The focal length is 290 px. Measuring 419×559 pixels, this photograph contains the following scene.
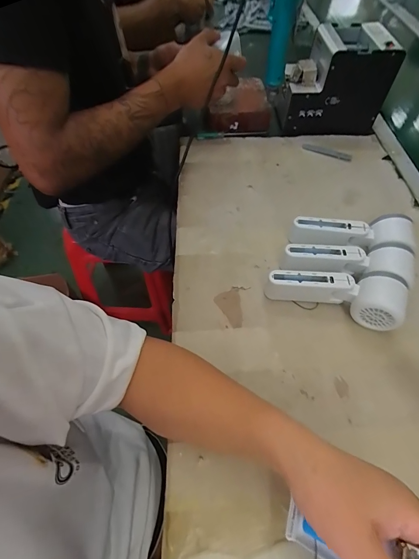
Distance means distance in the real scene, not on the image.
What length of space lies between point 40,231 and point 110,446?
1477 millimetres

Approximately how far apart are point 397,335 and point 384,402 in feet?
0.291

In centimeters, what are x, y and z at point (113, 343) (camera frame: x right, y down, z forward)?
(-9.1, 6.0, 27.7)

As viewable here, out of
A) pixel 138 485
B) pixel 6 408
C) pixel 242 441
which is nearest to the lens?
pixel 6 408

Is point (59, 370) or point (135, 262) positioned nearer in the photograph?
point (59, 370)

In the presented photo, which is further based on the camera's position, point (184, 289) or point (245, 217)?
point (245, 217)

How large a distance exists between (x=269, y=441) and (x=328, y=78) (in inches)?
22.76

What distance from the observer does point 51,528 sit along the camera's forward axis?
0.239m

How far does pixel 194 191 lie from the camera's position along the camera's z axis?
50.7 cm

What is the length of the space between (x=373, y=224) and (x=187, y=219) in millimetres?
276

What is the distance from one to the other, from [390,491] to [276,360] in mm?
164

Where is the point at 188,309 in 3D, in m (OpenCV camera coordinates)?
(-0.028, 0.040, 0.383)

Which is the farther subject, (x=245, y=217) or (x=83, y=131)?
(x=245, y=217)

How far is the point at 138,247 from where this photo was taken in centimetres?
64.5

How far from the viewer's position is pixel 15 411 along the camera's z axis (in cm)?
19.0

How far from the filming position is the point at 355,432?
302 mm

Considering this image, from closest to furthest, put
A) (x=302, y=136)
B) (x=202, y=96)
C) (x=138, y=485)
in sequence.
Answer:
(x=138, y=485) → (x=202, y=96) → (x=302, y=136)

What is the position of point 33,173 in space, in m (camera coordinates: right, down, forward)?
(-0.256, -0.155, 0.427)

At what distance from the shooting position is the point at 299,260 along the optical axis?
0.389 metres

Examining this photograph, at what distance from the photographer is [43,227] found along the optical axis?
1.545 metres

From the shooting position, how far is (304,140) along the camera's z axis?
582 millimetres

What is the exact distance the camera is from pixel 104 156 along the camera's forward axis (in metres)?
0.449

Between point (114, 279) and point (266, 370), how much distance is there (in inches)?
43.41
